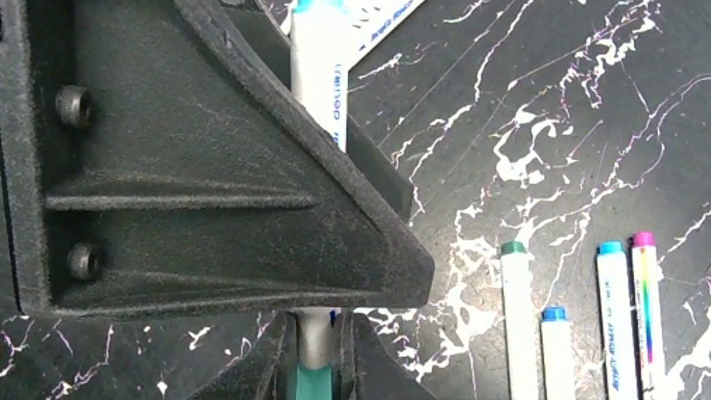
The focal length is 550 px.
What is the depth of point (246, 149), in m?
0.108
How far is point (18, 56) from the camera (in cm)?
8.5
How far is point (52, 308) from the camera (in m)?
0.103
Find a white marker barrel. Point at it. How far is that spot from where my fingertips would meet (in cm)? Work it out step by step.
Where the fingertips would meet: pixel (320, 321), depth: about 14.9 cm
White marker barrel: pixel (319, 72), depth: about 12.1 cm
Forward = object depth - fingertip depth = 12.1 - 14.9 = -2.8 cm
Right of the fingertips: about 0.1 cm
Down from the fingertips: about -5.8 cm
Straight-line distance = sqrt(forward^2 + right^2 + down^2) = sqrt((-2.8)^2 + 0.1^2 + (-5.8)^2) = 6.4 cm
